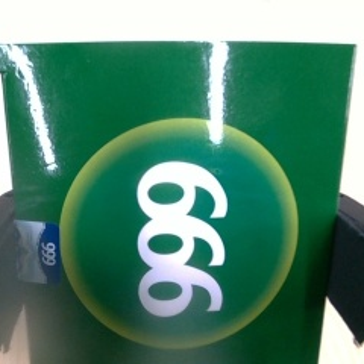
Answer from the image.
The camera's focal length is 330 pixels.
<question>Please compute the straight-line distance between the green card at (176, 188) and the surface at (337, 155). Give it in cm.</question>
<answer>Somewhere around 3.7cm.</answer>
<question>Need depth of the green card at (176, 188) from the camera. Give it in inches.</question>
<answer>It's about 2.9in away.</answer>
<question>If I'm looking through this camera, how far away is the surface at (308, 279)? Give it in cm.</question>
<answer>Roughly 8.4cm.</answer>
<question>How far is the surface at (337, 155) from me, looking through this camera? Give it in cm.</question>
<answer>Close to 7.9cm.</answer>
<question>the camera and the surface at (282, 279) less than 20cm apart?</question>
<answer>yes</answer>
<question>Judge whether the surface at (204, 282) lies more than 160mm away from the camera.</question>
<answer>no</answer>
